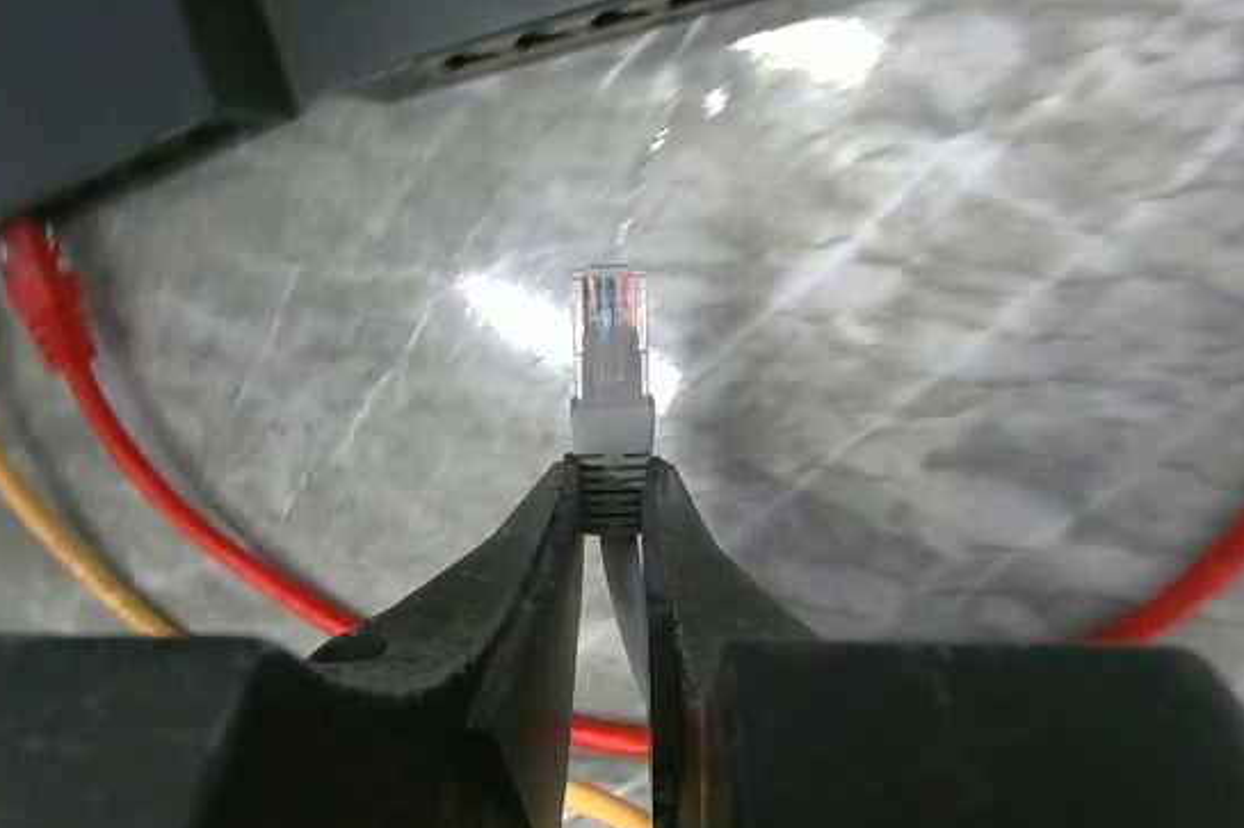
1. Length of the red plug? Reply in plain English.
A ruler laid along the red plug would read about 35 millimeters.
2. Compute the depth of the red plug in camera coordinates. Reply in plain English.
The red plug is at a depth of 201 millimeters.
